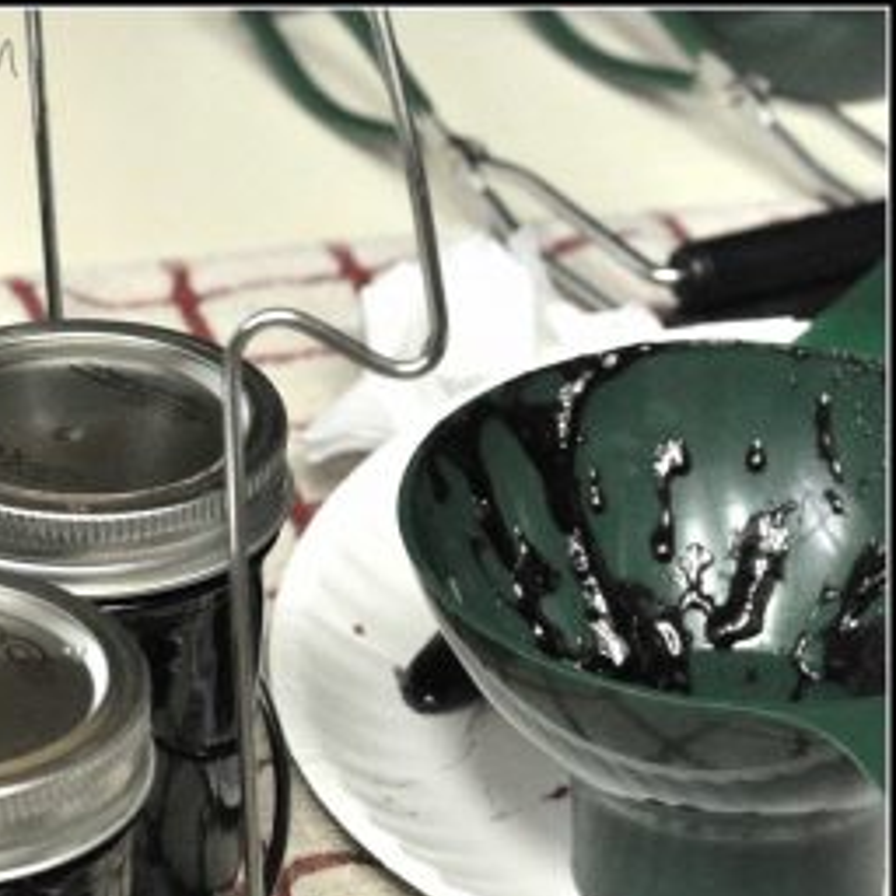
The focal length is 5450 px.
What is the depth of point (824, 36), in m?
1.29
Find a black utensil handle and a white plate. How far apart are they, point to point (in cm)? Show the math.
Black utensil handle: at (778, 260), depth ≈ 109.6 cm
White plate: at (477, 775), depth ≈ 98.4 cm
Offset in the image plane ≈ 12.7 cm
Depth offset = 109.6 − 98.4 = 11.2 cm
Distance = √(offset in the image plane² + depth offset²) = √(12.7² + 11.2²) = 16.9 cm
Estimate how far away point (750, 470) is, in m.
0.97
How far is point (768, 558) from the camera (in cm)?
97.0
